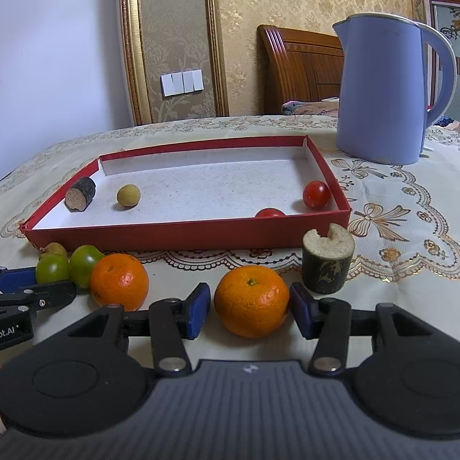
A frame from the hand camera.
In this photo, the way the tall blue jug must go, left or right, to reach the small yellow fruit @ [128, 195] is left.
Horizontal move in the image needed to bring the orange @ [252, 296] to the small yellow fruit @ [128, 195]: left.
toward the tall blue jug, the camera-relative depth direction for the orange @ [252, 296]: farther
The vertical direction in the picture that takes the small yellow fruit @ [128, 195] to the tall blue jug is up.
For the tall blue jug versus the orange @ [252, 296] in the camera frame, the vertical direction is up.
